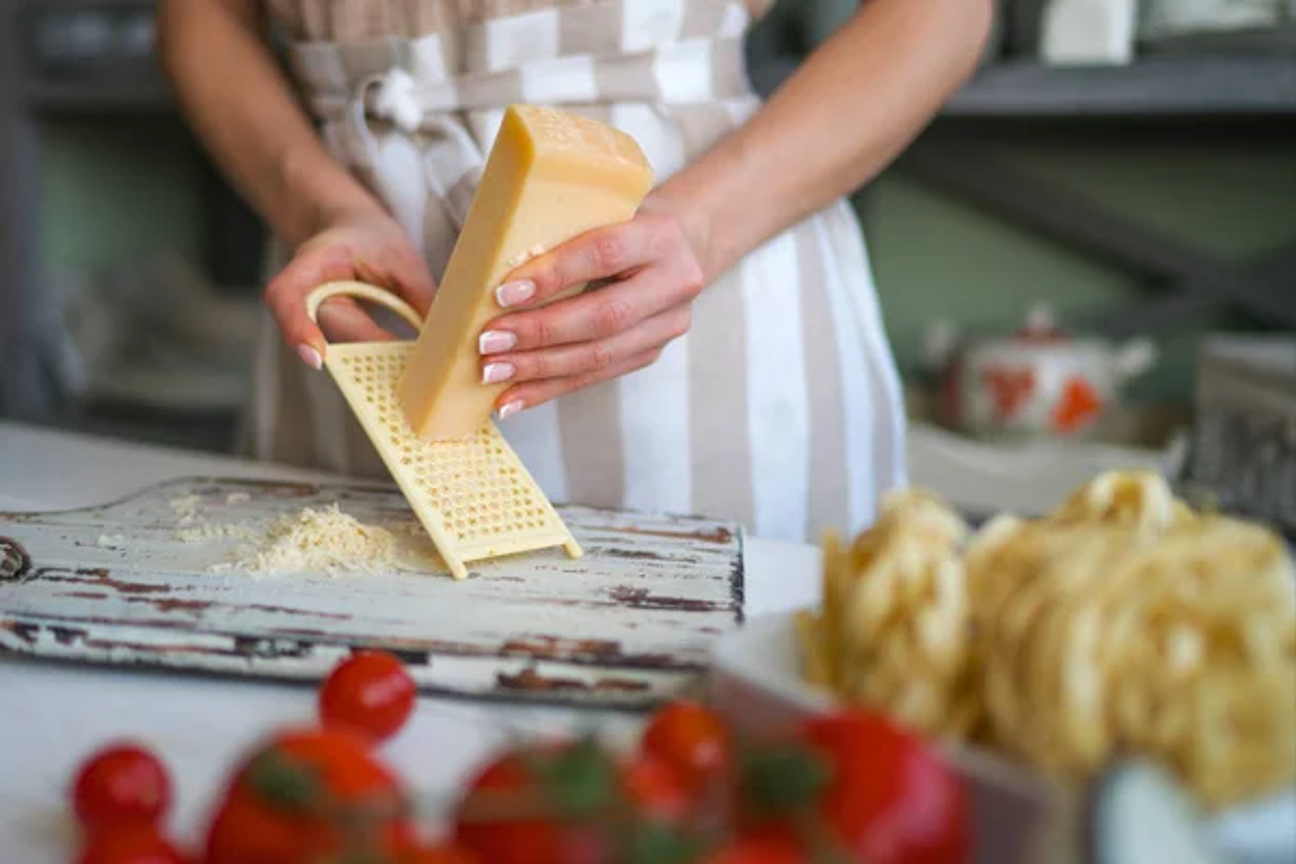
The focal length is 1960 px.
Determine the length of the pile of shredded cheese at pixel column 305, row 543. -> 0.122 m
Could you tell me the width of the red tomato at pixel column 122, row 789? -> 0.028 m
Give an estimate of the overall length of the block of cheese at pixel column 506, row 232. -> 0.154 m
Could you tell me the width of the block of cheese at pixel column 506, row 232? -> 0.057 m
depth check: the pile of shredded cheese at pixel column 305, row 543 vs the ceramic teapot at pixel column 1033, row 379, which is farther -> The ceramic teapot
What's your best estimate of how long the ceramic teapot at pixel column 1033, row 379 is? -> 0.197 m
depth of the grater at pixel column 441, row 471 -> 0.920 m
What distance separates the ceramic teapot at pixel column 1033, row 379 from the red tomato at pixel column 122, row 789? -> 1.302 m
